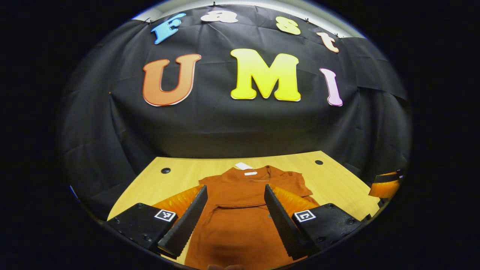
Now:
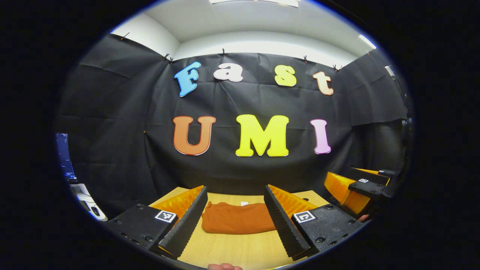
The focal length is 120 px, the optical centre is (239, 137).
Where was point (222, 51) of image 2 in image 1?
[213, 3]
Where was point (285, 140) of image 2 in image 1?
[297, 81]
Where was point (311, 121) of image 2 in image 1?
[321, 69]
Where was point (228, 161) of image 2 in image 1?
[220, 108]
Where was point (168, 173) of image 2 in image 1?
[142, 141]
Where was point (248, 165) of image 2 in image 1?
[249, 111]
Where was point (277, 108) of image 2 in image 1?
[282, 49]
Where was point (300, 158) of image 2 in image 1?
[313, 106]
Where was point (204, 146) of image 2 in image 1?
[185, 90]
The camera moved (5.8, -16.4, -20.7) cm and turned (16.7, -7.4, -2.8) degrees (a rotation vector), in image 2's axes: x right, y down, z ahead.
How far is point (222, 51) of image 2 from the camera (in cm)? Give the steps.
Match in image 1: (213, 3)
Lens distortion: too large to triangulate
Depth by eye ≈ 78.5 cm
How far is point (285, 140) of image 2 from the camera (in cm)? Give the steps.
Match in image 1: (297, 81)
Lens distortion: too large to triangulate
Depth by eye ≈ 72.0 cm
